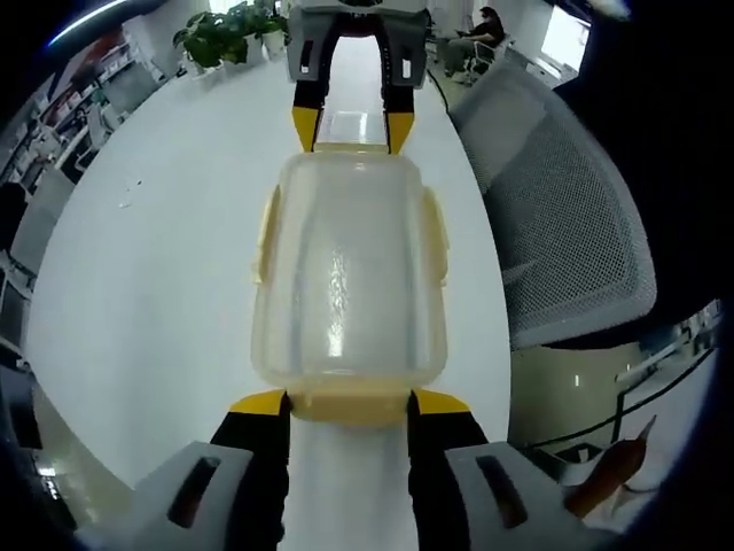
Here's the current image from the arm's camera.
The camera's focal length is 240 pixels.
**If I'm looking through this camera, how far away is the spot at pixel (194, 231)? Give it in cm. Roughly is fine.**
around 25 cm

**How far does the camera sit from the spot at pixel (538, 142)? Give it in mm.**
around 216 mm

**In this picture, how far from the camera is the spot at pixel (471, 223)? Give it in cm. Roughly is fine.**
around 26 cm

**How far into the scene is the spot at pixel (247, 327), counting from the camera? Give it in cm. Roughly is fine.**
around 21 cm

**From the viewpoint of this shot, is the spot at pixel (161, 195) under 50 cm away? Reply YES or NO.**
YES

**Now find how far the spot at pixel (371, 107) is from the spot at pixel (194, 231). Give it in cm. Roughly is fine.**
around 35 cm

